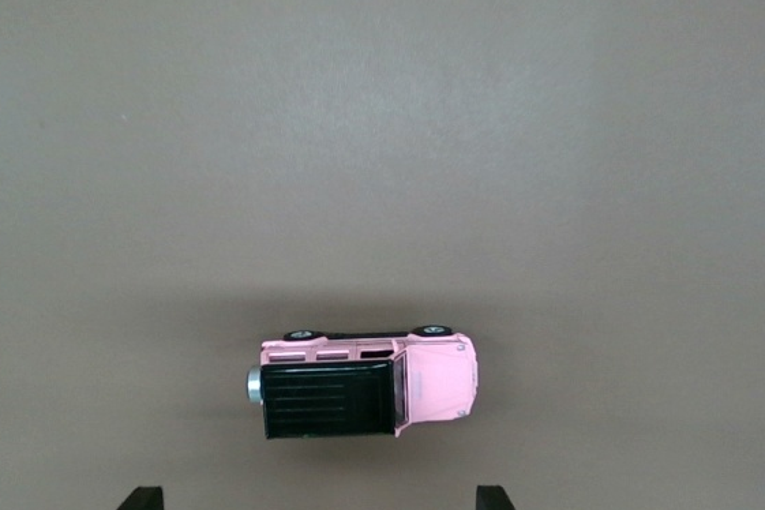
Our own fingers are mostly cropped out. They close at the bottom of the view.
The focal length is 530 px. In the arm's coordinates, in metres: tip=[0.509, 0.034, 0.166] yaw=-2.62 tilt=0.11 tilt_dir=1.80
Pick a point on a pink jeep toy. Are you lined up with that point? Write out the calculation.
Pink jeep toy: at (318, 383)
Where the gripper would land: (342, 366)
Gap right in the picture ≈ -0.013 m
Gap up in the picture ≈ -0.009 m
Picture right, in the arm's axes = (cos(yaw), sin(yaw)) = (cos(-2.62), sin(-2.62)) = (-0.867, -0.498)
Picture up, in the arm's axes = (-sin(yaw), cos(yaw)) = (0.498, -0.867)
Move = gap right · picture right + gap up · picture up = -0.013 · (-0.867, -0.498) + (-0.009) · (0.498, -0.867) = (0.007, 0.014) m
New position = tip + move = (0.509, 0.034) + (0.007, 0.014) = (0.516, 0.048) m
Distance to move = √(0.007² + 0.014²) = 0.016 m
Lined up (within 0.02 m)? 0.016 < 0.02, so yes
